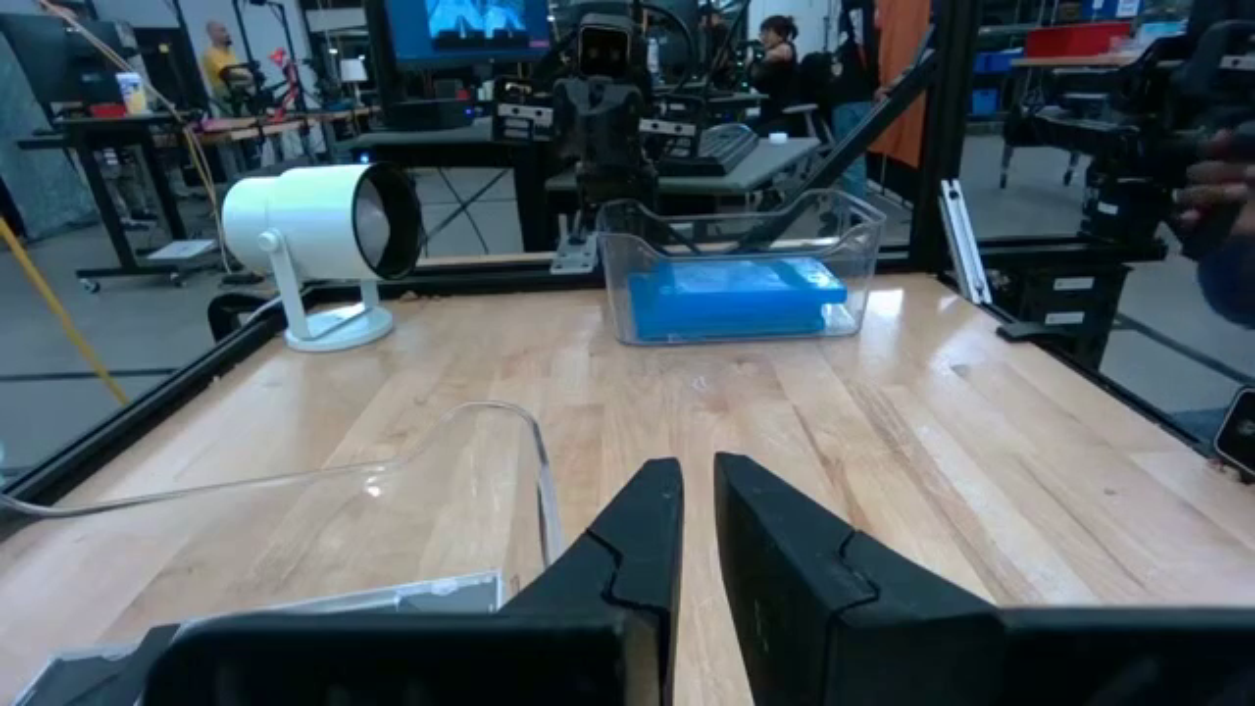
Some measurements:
Prompt: What's the end-to-end length of the blue case at x=726, y=297? Roughly is fine. Tell me briefly.
Response: 201 millimeters.

Prompt: For a two-finger grasp, how wide is the blue case at x=726, y=297? Roughly is fine. Tell me briefly.
Response: My estimate is 73 millimeters.

